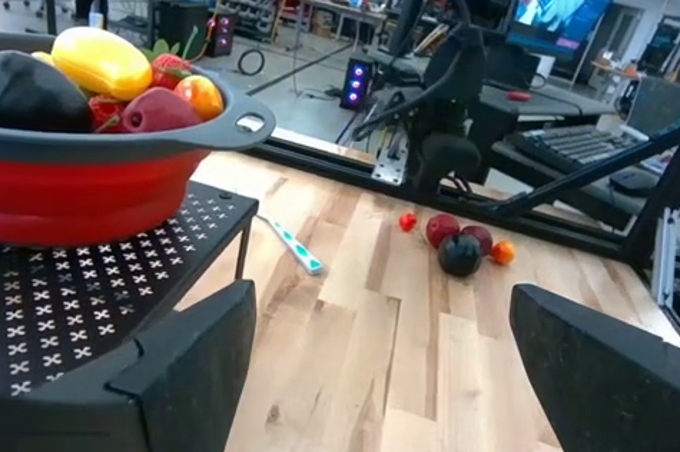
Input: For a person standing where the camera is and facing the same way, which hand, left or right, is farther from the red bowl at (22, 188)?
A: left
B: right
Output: B
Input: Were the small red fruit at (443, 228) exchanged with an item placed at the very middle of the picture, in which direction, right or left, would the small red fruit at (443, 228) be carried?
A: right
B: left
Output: B
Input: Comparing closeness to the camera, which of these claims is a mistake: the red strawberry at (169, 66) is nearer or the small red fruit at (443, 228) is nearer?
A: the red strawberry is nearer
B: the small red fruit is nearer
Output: B
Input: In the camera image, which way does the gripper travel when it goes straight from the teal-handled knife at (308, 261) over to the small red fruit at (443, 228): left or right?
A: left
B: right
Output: B
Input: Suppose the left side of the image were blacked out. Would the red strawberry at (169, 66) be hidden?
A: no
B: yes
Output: B
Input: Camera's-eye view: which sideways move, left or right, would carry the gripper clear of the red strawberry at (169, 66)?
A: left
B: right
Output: B
